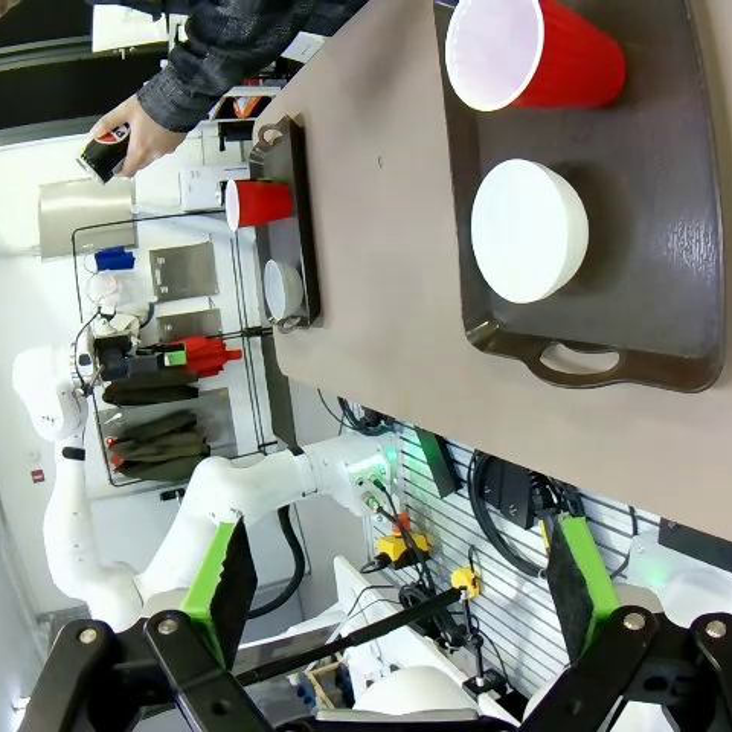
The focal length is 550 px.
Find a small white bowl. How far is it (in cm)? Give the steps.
Position in the image: (282, 281)
Endpoints: (283, 263), (283, 319)
Size in the image = 319 - 263 = 56 px
Physical size ≈ 10.7 cm
Depth = focal length * physical size / size in the image = 550 * 10.7 / 56 = 105.1 cm
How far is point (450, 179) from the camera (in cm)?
57.1
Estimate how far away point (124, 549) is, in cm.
444.6
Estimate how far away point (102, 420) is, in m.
4.073
